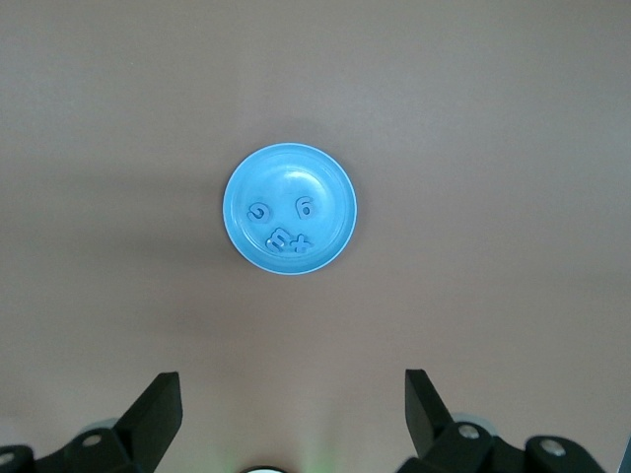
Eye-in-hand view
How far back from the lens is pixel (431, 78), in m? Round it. About 0.55 m
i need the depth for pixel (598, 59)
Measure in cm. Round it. About 55 cm
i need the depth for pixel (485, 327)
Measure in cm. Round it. About 65 cm
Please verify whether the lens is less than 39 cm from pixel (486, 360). No
